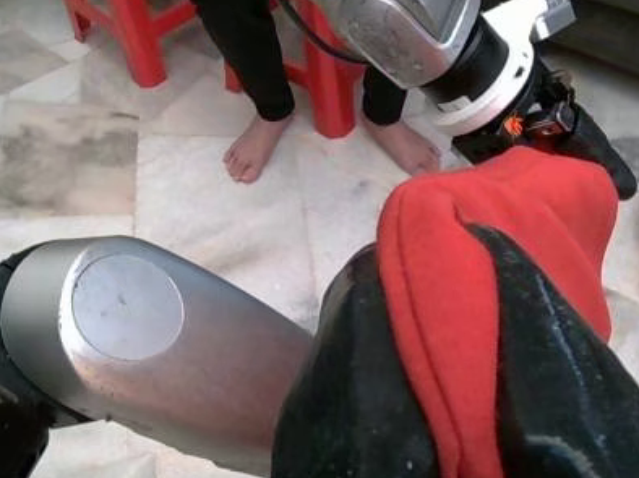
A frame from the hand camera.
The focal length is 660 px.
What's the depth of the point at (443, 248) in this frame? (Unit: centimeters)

From where the picture was taken, the point at (443, 248) is about 7.1 cm away.

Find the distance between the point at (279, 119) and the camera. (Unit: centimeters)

The estimated depth of the point at (279, 119) from the camera is 124.4 cm.

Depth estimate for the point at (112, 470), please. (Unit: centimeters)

The camera is separated from the point at (112, 470) by 92.4 cm.

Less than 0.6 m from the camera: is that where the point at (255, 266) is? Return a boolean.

false

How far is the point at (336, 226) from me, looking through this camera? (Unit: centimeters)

The estimated depth of the point at (336, 226) from the camera is 112.1 cm.

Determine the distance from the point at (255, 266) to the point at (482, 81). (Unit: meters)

The 3D distance between the point at (255, 266) and the point at (482, 81) comes to 0.771 m.

